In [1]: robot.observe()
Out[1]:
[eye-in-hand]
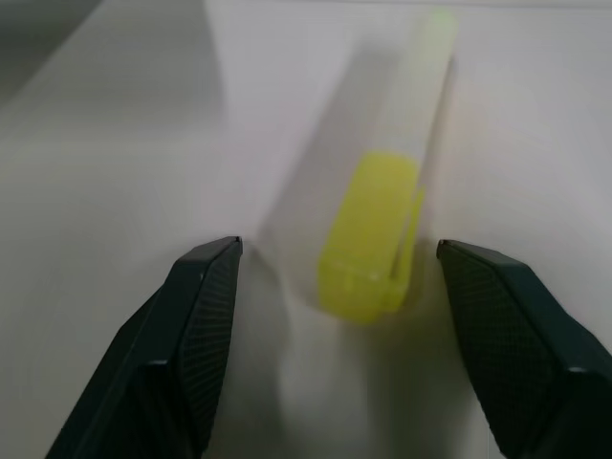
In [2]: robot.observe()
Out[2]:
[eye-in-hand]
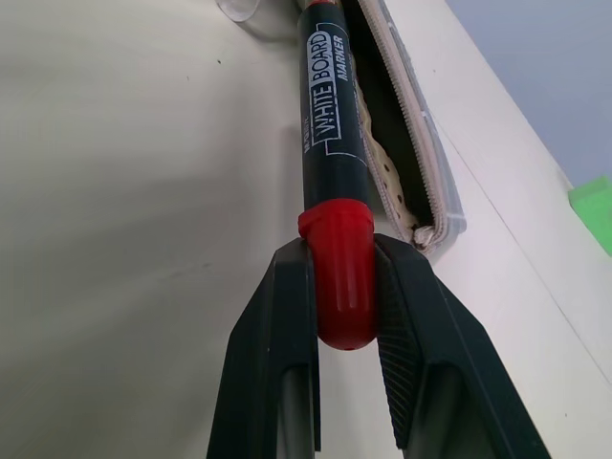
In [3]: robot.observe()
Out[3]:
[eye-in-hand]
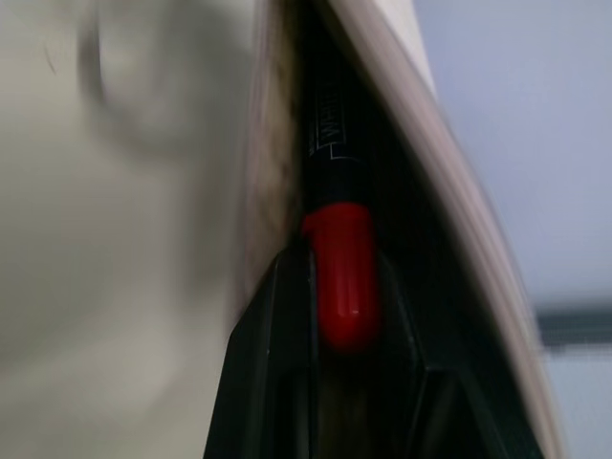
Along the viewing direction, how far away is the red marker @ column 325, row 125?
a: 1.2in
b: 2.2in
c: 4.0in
c
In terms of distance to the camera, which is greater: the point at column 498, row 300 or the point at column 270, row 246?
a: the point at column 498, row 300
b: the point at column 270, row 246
b
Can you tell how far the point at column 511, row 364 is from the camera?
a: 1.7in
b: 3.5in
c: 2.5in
c
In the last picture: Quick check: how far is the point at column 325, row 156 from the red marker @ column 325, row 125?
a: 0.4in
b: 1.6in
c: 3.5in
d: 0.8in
a
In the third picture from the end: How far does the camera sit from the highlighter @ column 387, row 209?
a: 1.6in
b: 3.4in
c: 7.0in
b
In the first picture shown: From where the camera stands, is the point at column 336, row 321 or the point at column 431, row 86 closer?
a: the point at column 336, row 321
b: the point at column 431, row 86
a
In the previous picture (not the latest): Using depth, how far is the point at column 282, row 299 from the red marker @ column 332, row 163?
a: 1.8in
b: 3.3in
a
